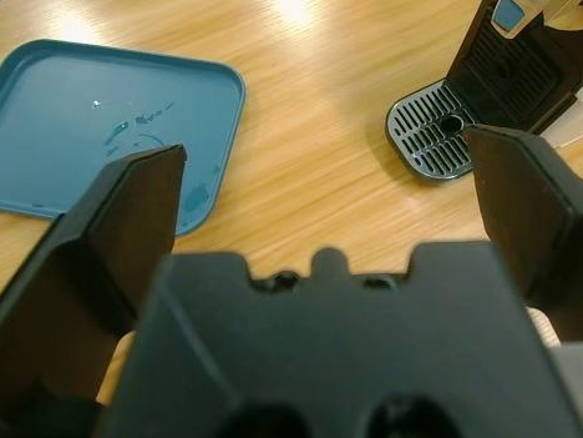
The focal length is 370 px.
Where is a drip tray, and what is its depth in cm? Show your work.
Pixel: (426, 121)
Edges: (414, 92), (456, 177)
Apparent size = √((456 − 414)² + (177 − 92)²) = 95 px
Physical size ≈ 8.2 cm
Depth = focal length × physical size ÷ apparent size = 370 × 8.2 ÷ 95 = 31.9 cm
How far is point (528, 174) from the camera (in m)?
0.087
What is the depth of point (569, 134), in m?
0.298
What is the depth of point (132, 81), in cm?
35.5
